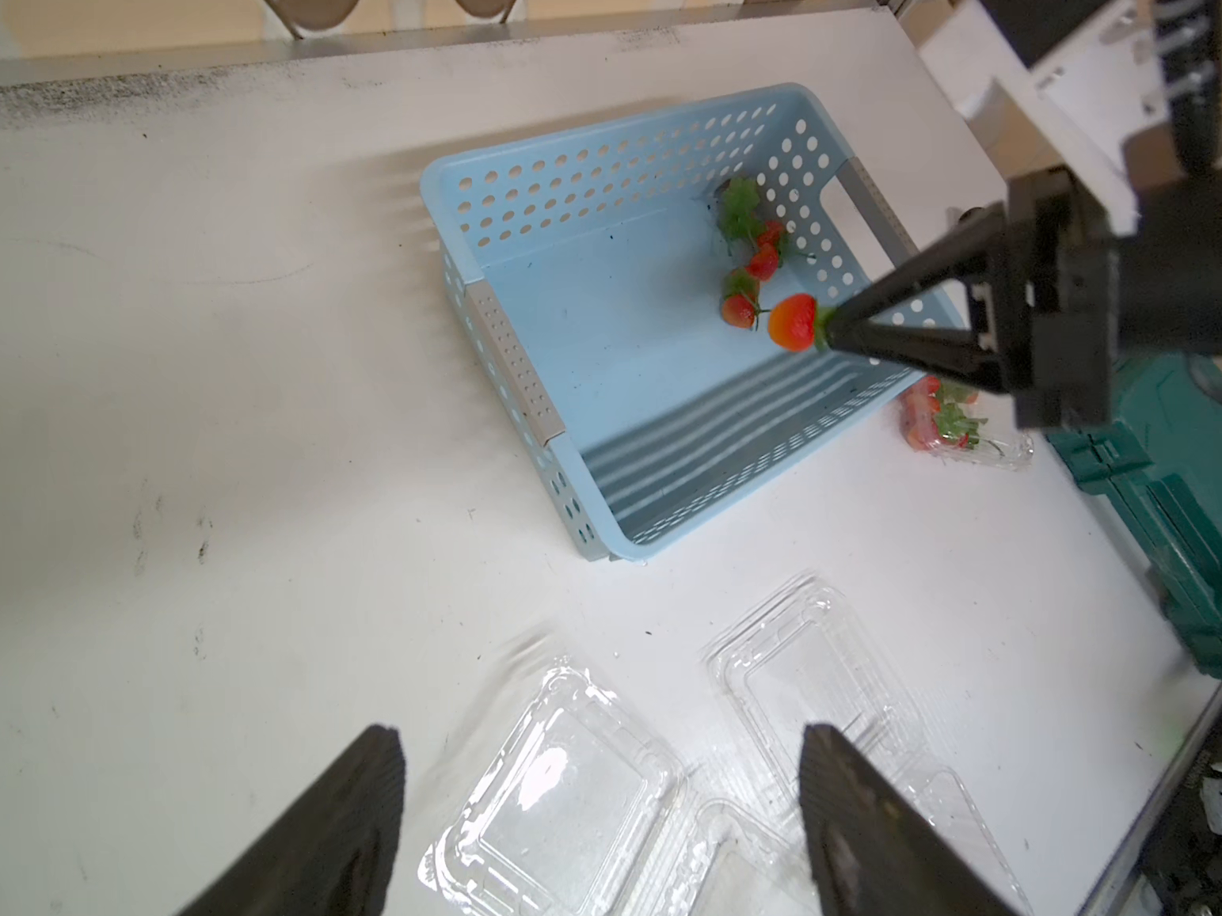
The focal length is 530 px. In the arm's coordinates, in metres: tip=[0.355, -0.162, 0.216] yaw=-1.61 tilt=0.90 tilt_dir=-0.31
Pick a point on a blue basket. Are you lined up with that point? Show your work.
Blue basket: at (660, 408)
Spot straight below the gripper: (479, 707)
Offset right in the image ~ 0.104 m
Offset up in the image ~ 0.170 m
Image right, in the arm's axes = (cos(yaw), sin(yaw)) = (cos(-1.61), sin(-1.61)) = (-0.039, -0.999)
Image up, in the arm's axes = (-sin(yaw), cos(yaw)) = (0.999, -0.039)
Move = offset right * image right + offset up * image up = 0.104 * (-0.039, -0.999) + 0.170 * (0.999, -0.039) = (0.166, -0.111) m
New position = tip + move = (0.355, -0.162) + (0.166, -0.111) = (0.521, -0.273) m
Distance to move = sqrt(0.166**2 + (-0.111)**2) = 0.200 m
Lined up (within 0.02 m)? 0.200 >= 0.02, so no
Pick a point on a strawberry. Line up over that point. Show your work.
Strawberry: at (766, 263)
Spot straight below the gripper: (479, 707)
Offset right in the image ~ 0.193 m
Offset up in the image ~ 0.293 m
Image right, in the arm's axes = (cos(yaw), sin(yaw)) = (cos(-1.61), sin(-1.61)) = (-0.039, -0.999)
Image up, in the arm's axes = (-sin(yaw), cos(yaw)) = (0.999, -0.039)
Move = offset right * image right + offset up * image up = 0.193 * (-0.039, -0.999) + 0.293 * (0.999, -0.039) = (0.285, -0.204) m
New position = tip + move = (0.355, -0.162) + (0.285, -0.204) = (0.640, -0.366) m
Distance to move = sqrt(0.285**2 + (-0.204)**2) = 0.350 m
Already lined up (within 0.02 m)? 0.350 >= 0.02, so no
